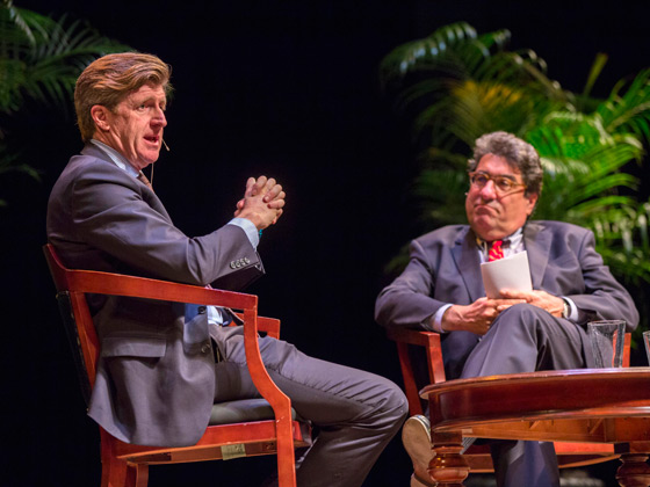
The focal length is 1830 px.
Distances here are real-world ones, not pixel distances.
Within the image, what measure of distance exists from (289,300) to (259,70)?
123 cm

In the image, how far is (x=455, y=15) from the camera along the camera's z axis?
9.55 metres

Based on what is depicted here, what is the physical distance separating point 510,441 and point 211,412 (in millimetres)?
933

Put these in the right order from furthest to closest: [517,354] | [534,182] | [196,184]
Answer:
[196,184] → [534,182] → [517,354]

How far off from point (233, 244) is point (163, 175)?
4294 mm

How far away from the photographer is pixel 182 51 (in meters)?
8.99

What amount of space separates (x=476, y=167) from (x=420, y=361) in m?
0.86

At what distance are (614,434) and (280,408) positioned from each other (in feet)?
3.12

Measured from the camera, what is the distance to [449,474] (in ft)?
13.5

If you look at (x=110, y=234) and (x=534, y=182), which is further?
(x=534, y=182)

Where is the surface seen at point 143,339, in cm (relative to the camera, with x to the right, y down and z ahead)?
(-41, 21, 411)

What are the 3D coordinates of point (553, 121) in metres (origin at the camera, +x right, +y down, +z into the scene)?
(1.01, -0.54, 8.08)

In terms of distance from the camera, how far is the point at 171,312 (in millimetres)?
4212

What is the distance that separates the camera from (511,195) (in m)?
6.37

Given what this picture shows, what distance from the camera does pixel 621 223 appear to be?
8.18 m

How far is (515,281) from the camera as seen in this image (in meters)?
5.54

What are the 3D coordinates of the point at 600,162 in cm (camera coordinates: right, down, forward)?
(123, -36, 819)

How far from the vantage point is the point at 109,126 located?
4.62 meters

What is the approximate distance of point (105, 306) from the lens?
4.18m

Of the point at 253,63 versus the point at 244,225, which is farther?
the point at 253,63

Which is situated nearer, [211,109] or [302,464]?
[302,464]

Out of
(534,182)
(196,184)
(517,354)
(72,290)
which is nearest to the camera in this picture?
(72,290)

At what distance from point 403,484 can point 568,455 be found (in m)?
3.29
